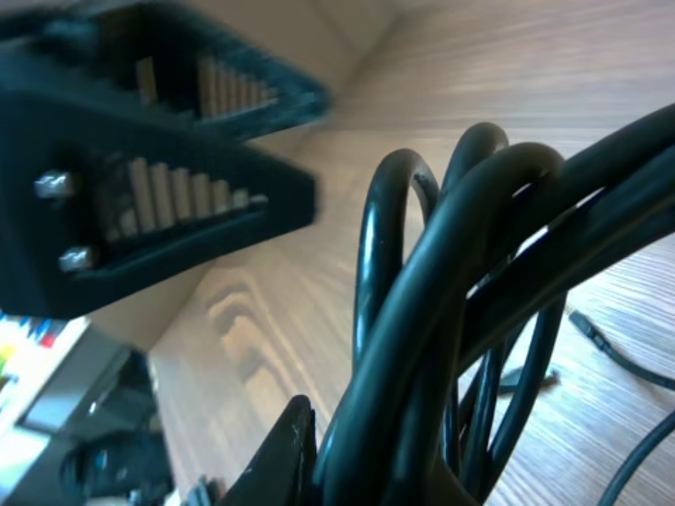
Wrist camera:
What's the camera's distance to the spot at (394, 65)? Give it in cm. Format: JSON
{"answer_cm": 74.1}

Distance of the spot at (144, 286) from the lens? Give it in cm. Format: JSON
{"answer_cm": 12.3}

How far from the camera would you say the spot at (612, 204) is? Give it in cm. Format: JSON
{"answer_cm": 6.3}

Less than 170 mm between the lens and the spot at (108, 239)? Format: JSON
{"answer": true}

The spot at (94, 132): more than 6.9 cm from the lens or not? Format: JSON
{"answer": true}

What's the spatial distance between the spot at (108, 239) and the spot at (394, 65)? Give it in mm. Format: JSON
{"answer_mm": 706}

